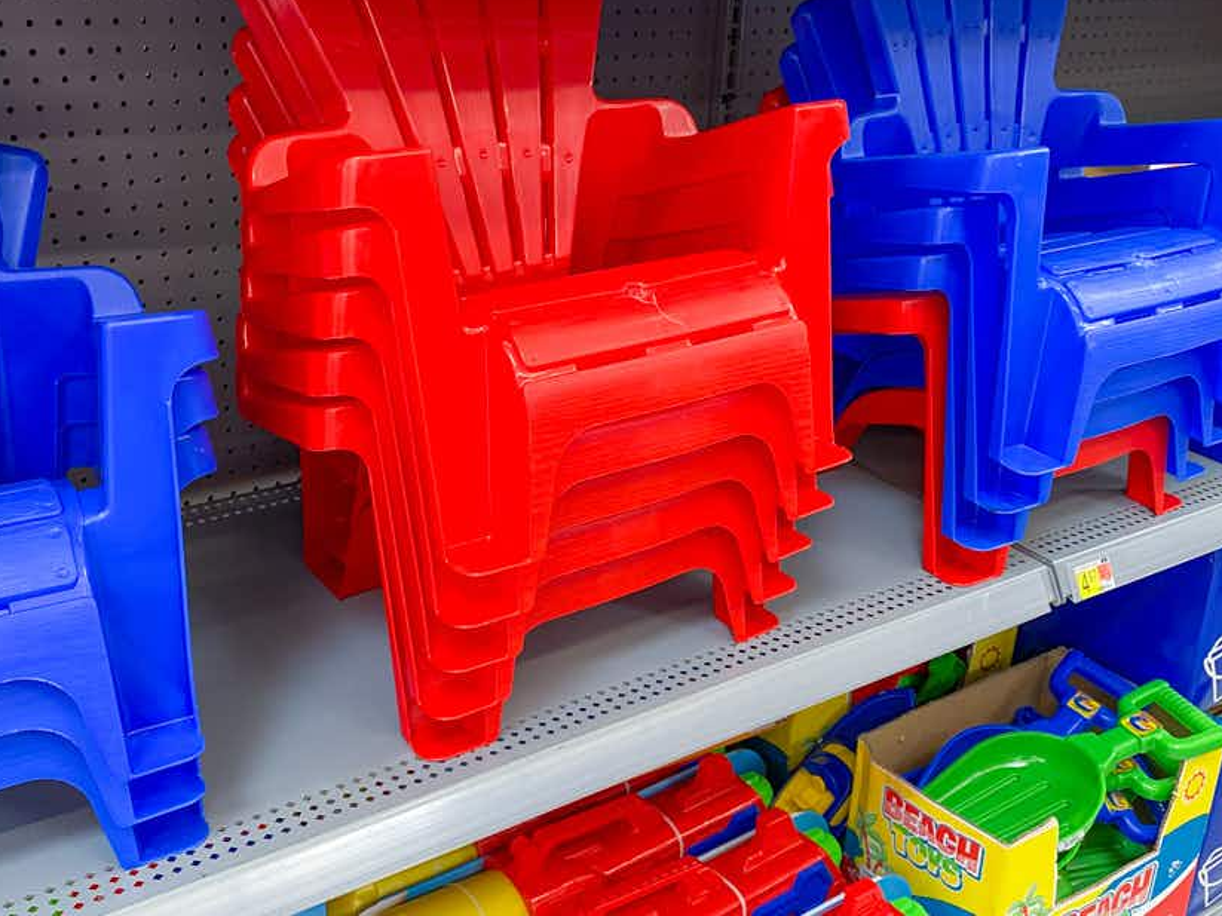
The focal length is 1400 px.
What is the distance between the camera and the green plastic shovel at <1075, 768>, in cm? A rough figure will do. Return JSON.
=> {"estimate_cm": 111}
